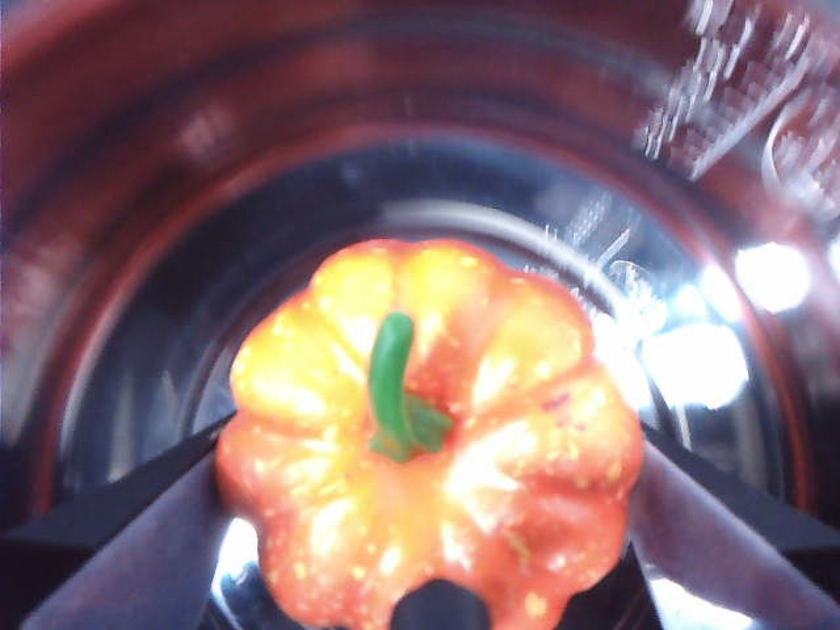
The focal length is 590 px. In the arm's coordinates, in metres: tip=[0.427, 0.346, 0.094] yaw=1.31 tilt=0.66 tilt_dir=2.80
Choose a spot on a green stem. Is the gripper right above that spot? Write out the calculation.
Green stem: at (395, 395)
Where the gripper would land: (430, 427)
Error right in the picture ≈ -0.009 m
Error up in the picture ≈ 0.000 m
Picture right, in the arm's axes = (cos(yaw), sin(yaw)) = (cos(1.31), sin(1.31)) = (0.258, 0.966)
Picture up, in the arm's axes = (-sin(yaw), cos(yaw)) = (-0.966, 0.258)
Move = error right × picture right + error up × picture up = -0.009 × (0.258, 0.966) + 0.000 × (-0.966, 0.258) = (-0.002, -0.009) m
New position = tip + move = (0.427, 0.346) + (-0.002, -0.009) = (0.425, 0.337) m
Distance to move = √((-0.002)² + (-0.009)²) = 0.009 m
Lined up (within 0.02 m)? 0.009 < 0.02, so yes
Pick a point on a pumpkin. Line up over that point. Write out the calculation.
Pumpkin: at (427, 492)
Where the gripper would land: (430, 427)
Error right in the picture ≈ -0.003 m
Error up in the picture ≈ -0.014 m
Picture right, in the arm's axes = (cos(yaw), sin(yaw)) = (cos(1.31), sin(1.31)) = (0.258, 0.966)
Picture up, in the arm's axes = (-sin(yaw), cos(yaw)) = (-0.966, 0.258)
Move = error right × picture right + error up × picture up = -0.003 × (0.258, 0.966) + (-0.014) × (-0.966, 0.258) = (0.013, -0.007) m
New position = tip + move = (0.427, 0.346) + (0.013, -0.007) = (0.440, 0.339) m
Distance to move = √(0.013² + (-0.007)²) = 0.015 m
Lined up already (within 0.02 m)? 0.015 < 0.02, so yes
